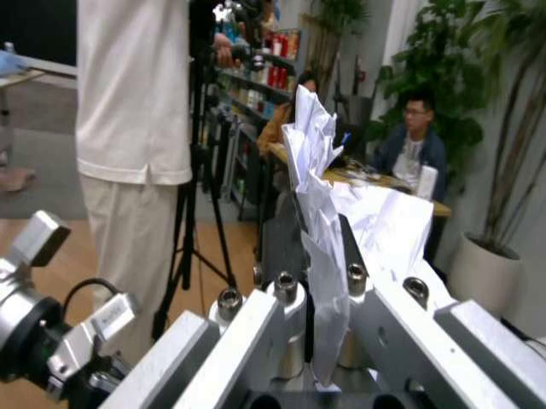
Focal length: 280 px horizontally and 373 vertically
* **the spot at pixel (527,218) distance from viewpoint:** 83.0 inches
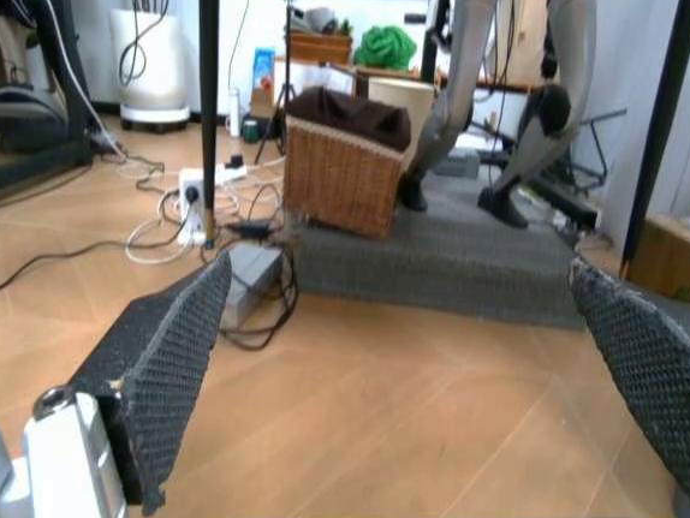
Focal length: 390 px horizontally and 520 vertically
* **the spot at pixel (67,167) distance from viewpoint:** 64.8 inches
